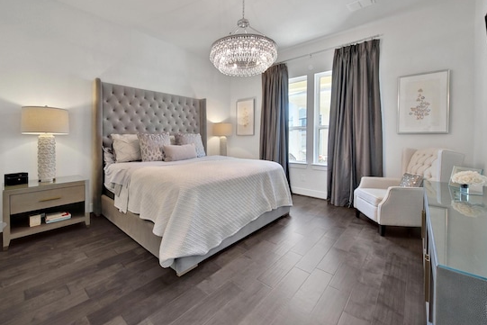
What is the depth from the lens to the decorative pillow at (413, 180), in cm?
255.2
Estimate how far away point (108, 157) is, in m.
2.986
